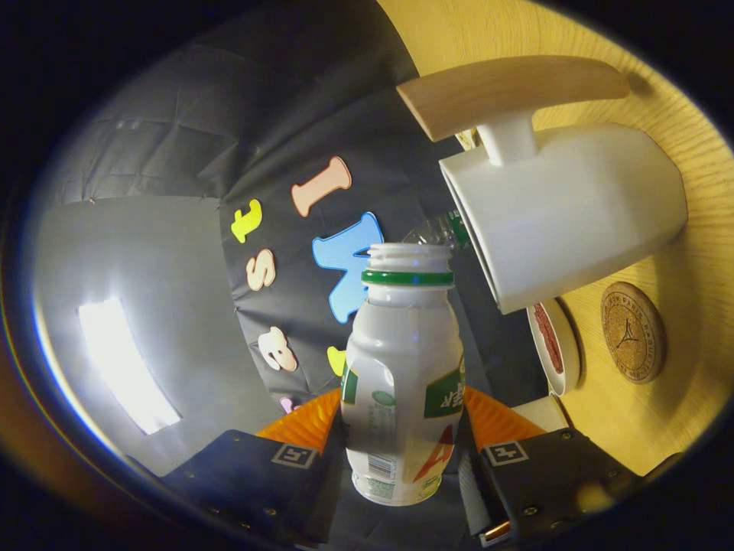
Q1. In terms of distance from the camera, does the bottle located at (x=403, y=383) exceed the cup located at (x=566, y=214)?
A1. Yes

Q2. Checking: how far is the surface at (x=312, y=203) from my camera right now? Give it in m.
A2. Roughly 0.965 m

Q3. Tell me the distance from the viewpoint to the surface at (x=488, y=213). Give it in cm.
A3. Roughly 5.9 cm

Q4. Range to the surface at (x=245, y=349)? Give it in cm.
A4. Roughly 122.6 cm

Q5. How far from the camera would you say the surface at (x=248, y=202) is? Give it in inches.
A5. Roughly 45.6 in

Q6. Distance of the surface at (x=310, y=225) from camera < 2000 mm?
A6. Yes

